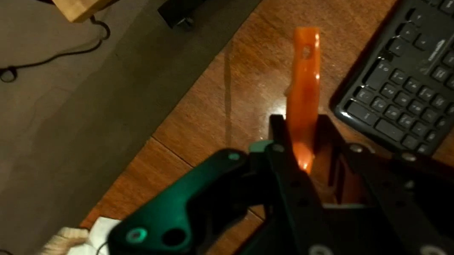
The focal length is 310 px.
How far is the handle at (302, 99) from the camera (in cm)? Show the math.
Actual size ≈ 1.5 cm
Edges: (286, 98), (318, 100)
Size in the image = √((318 - 286)² + (100 - 98)²) = 32 px
Depth = focal length · actual size / size in the image = 310 · 1.5 / 32 = 14.5 cm
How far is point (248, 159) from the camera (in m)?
0.12
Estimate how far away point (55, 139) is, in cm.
119.2
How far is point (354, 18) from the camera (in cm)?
36.3
